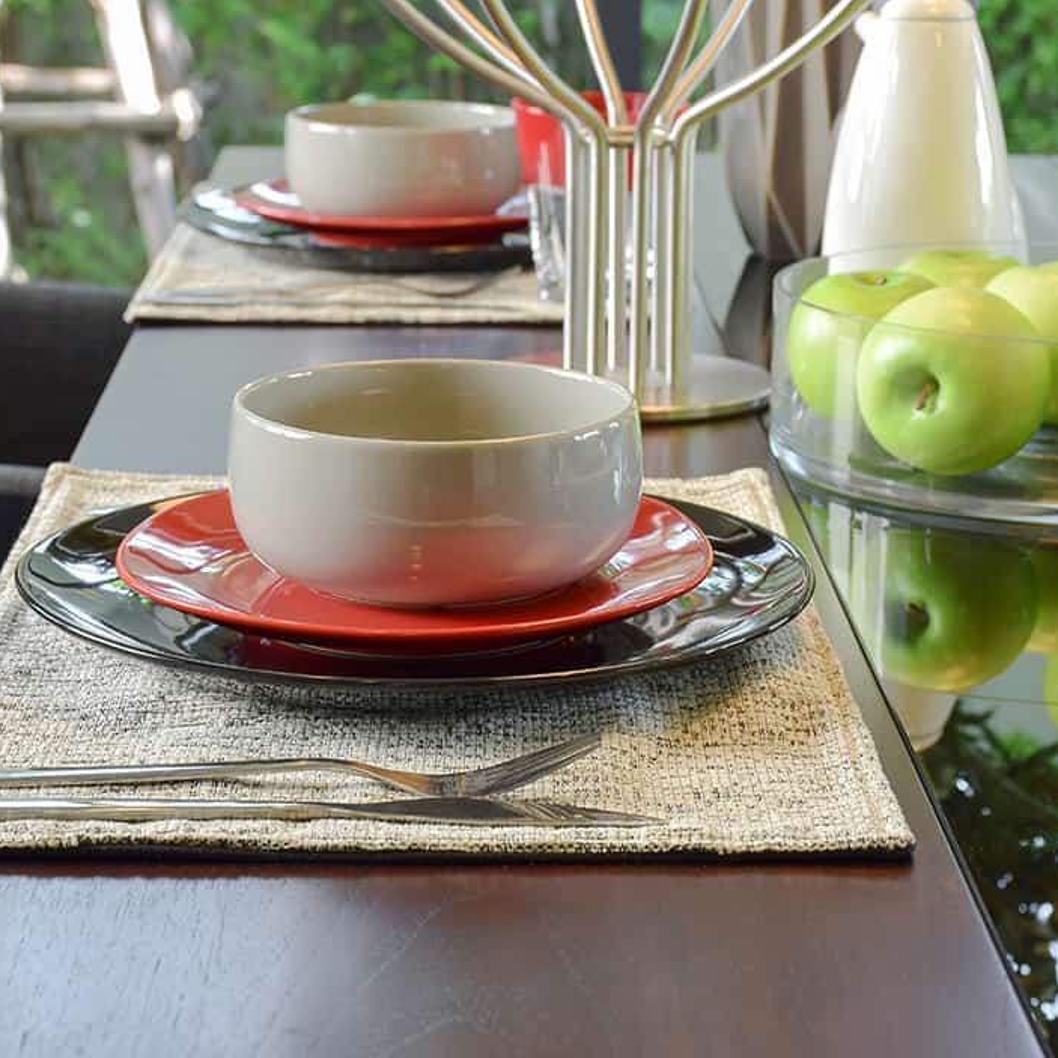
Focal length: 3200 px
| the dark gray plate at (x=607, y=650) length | 263 mm |
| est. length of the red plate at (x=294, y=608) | 196 mm |
